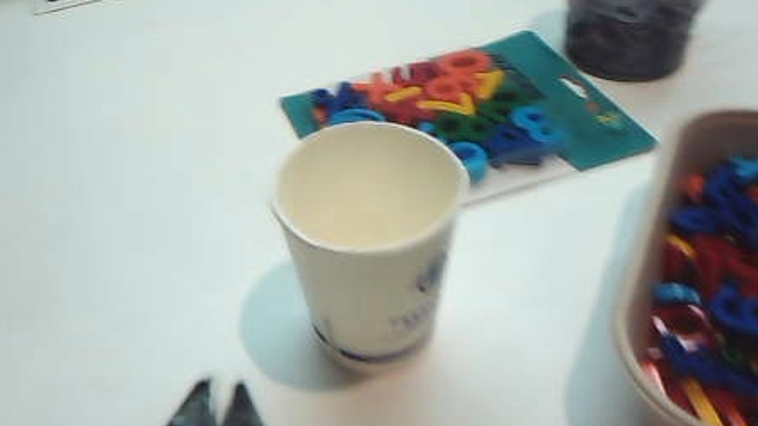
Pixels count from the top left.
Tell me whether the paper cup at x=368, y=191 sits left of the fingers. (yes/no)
No

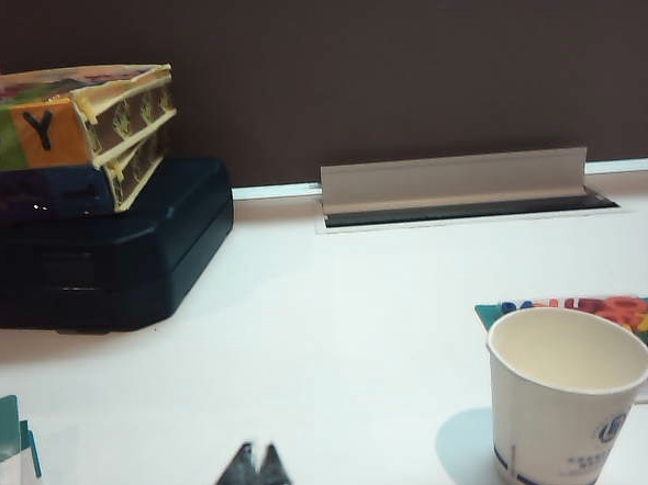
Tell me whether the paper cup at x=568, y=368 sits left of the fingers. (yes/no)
No

